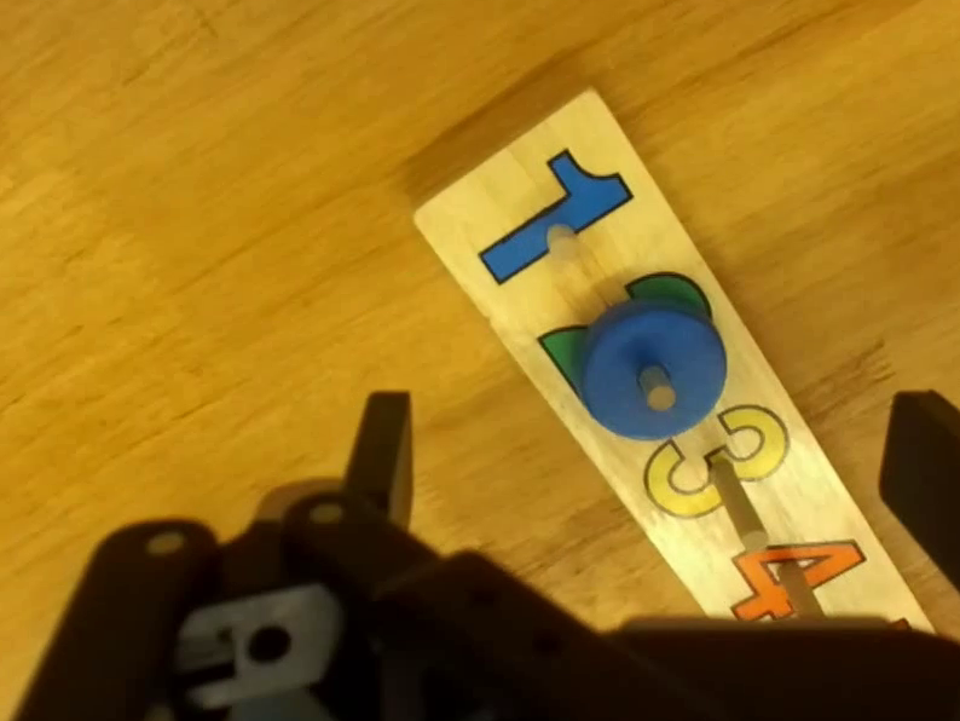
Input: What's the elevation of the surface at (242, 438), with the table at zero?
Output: About 0.0in
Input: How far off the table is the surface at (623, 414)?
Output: About 0.6in
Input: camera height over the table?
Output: About 8.5in
